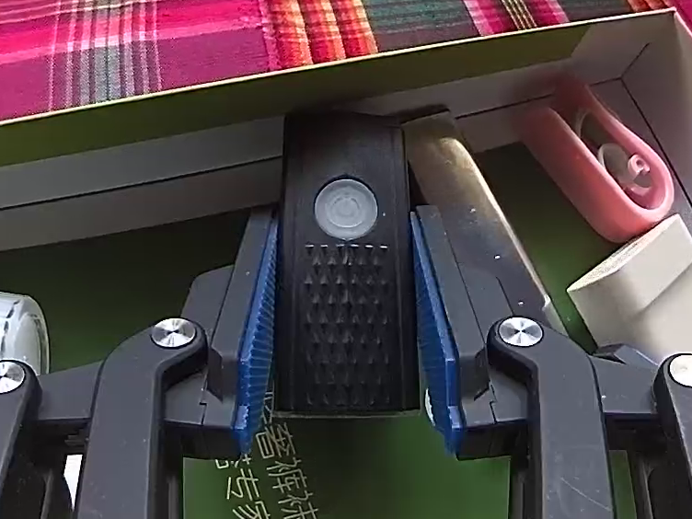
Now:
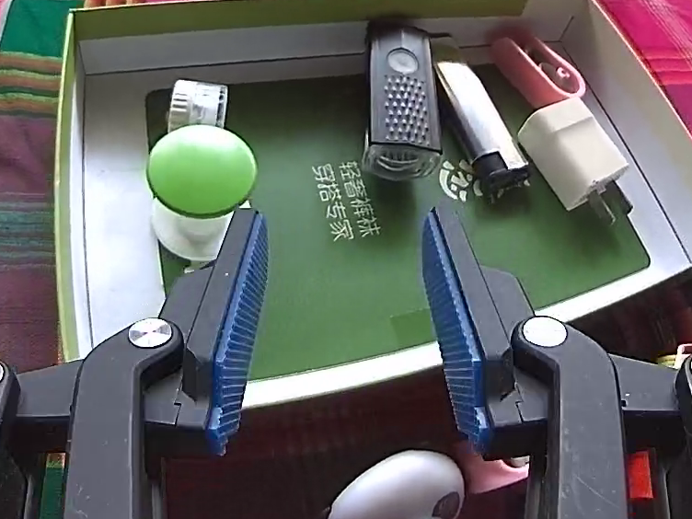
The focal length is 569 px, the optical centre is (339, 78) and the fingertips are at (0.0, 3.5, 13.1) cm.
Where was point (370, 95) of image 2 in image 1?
[284, 290]
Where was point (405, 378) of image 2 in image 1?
out of view
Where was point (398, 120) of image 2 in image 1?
[333, 359]
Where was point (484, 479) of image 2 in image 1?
out of view
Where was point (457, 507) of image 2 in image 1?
out of view
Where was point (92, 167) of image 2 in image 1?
out of view
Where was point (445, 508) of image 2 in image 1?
out of view
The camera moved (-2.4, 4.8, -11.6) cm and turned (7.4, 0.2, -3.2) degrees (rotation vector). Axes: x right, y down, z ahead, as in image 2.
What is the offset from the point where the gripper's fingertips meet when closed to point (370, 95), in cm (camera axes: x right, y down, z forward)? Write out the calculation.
In image 1: (284, 290)
Lens distortion: small
With the camera's turn undone = (284, 290) rotated by (-7.4, -0.2, 3.2) degrees = (264, 375)
Disparity in y = 375 - 95 = 280 px
Pixels from centre = 375 - 78 = 297 px
Depth = (focal length * move down - pixels from centre * move ahead) / disparity = (569 * 4.8 - 297 * (-11.6)) / 280 = (2731.2 - (-3445.2)) / 280 = 6176.4 / 280 = 22.1 cm
Right of the camera = (x - centre x) * depth / focal length = (370 - 339) * 22.1 / 569 = 1.2 cm
Down from the camera = (y - centre y) * depth / focal length = (95 - 78) * 22.1 / 569 = 0.7 cm
Offset = (right, down, depth) - fingertips = (1.2, 0.7, 22.1) - (0.0, 3.5, 13.1) = (1.2, -2.8, 9.0) cm
Between the fingers? no
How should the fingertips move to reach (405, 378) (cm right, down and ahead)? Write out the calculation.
In image 1: out of view, so can't triangulate
Estimated depth ≈ 13.2 cm
Right of the camera ≈ 1.7 cm
Down from the camera ≈ 7.8 cm
Offset = (right, down, depth) - fingertips = (1.7, 7.8, 13.2) - (0.0, 3.5, 13.1) = (1.7, 4.3, 0.1) cm
Between the fingers? no
